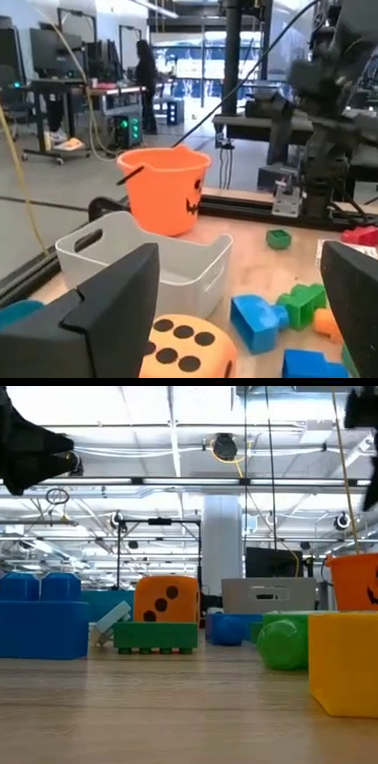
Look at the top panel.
Input: To aim at the orange die seen at column 186, row 352, where should the TCP go, across and up or down? (Unit: inches) Answer in a sentence.
Output: Adjust 0.9in left and 6.0in down.
Input: How far forward until the jaws are level with the orange die seen at column 186, row 352? (Unit: inches) Tell me briefly.
Output: Close to 4.6in.
